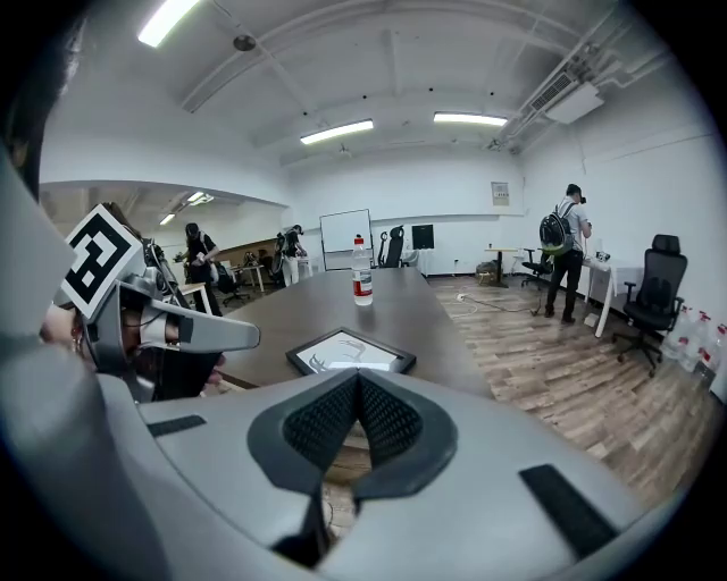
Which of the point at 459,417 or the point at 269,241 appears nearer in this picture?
the point at 459,417

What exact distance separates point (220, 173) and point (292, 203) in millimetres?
2088

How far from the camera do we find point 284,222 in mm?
4182

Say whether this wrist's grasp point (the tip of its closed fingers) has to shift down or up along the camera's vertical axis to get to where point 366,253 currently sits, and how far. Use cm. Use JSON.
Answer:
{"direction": "up", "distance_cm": 15.9}

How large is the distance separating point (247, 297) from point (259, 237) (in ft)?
6.003

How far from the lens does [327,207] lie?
12.795 feet

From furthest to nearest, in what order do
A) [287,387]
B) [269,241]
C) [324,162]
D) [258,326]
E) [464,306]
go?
[269,241] → [324,162] → [464,306] → [258,326] → [287,387]

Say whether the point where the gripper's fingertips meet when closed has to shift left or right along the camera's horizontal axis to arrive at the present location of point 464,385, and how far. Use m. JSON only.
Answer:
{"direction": "right", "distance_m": 0.161}

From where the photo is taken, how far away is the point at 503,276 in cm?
342.7

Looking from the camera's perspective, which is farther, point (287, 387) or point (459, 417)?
point (287, 387)

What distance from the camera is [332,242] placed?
4.003m

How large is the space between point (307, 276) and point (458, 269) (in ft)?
11.812

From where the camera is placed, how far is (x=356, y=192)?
369.0cm

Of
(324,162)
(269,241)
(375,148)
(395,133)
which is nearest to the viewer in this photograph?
(395,133)

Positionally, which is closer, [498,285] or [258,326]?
[258,326]

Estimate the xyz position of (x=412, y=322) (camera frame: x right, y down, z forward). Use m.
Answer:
(0.135, 0.097, 0.432)

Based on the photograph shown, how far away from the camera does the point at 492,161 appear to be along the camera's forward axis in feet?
9.460

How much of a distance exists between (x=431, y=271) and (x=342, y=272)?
3.153m

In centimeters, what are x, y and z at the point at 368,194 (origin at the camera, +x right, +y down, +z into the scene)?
(16.8, -209.0, 365.5)

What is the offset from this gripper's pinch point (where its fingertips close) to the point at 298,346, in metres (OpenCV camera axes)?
(-0.136, 0.086, 0.258)

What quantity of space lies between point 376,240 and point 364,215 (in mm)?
641

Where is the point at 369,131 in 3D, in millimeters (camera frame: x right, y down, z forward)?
(171, -3134, 2770)

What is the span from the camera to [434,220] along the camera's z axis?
3.562 metres

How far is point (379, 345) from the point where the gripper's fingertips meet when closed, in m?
0.238

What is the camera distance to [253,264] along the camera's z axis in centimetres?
434.5

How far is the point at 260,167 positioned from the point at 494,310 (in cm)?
490.6

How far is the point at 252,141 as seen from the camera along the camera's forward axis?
2489mm
